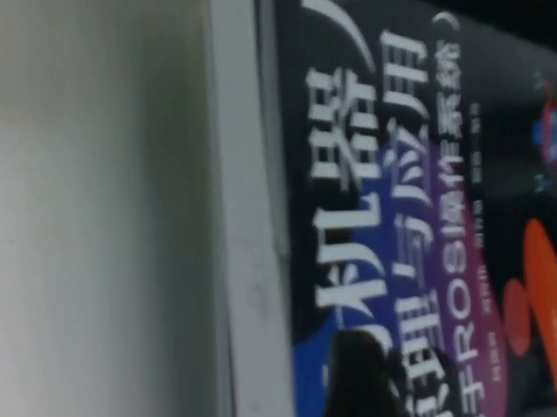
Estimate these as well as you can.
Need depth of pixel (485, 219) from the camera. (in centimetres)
23.9 cm.
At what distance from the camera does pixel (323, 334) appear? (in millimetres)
166 mm.
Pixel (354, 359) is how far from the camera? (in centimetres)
10.0 cm.
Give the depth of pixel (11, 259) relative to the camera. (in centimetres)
17.4 cm.
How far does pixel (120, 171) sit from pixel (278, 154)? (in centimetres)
6.1 cm.
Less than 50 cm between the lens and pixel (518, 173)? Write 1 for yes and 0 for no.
1
